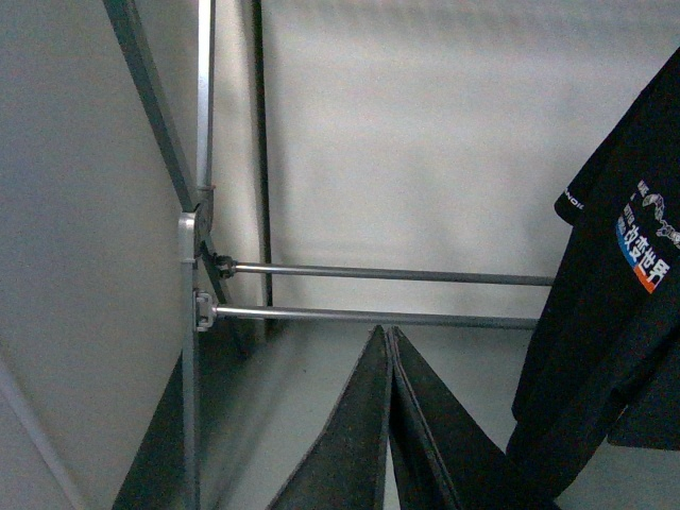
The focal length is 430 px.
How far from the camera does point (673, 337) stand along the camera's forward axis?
1.608ft

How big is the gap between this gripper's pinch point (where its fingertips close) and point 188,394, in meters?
0.950

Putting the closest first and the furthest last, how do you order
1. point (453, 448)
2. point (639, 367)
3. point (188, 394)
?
point (453, 448) → point (639, 367) → point (188, 394)

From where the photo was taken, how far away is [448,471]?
6.1 centimetres

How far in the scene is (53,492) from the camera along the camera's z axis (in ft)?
2.308

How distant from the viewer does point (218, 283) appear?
1.108 metres

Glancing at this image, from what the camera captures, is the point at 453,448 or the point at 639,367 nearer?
the point at 453,448

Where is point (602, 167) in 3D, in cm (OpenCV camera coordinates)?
(45.7, -16.3, 73.1)

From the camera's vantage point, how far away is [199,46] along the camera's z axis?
2.796ft

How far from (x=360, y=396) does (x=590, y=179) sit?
81.4 cm

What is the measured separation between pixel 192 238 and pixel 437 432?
87.5 cm

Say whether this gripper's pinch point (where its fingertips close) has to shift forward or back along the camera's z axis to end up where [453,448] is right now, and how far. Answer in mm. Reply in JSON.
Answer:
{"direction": "back", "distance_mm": 37}

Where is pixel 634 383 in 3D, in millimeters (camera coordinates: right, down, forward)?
(370, 153, 527)

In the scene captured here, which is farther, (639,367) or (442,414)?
(639,367)

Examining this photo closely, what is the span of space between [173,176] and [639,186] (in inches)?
29.30

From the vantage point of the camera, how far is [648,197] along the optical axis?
0.542 m

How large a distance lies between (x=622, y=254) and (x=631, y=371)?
0.155 m

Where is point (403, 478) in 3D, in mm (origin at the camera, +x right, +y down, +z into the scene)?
(12, 42, 82)

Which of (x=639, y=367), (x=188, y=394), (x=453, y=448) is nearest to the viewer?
(x=453, y=448)

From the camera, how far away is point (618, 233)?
58.4cm

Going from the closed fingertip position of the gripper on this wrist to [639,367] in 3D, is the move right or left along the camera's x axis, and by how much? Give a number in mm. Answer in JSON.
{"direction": "right", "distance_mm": 359}

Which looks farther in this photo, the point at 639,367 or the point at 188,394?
the point at 188,394

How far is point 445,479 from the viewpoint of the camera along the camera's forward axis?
61mm

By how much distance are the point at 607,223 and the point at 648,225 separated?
0.102 metres

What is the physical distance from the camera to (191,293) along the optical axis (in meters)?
0.909

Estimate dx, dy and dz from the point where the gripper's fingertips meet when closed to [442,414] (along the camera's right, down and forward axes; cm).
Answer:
(0.7, 0.8, -3.0)

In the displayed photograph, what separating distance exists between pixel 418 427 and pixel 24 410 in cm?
72.1
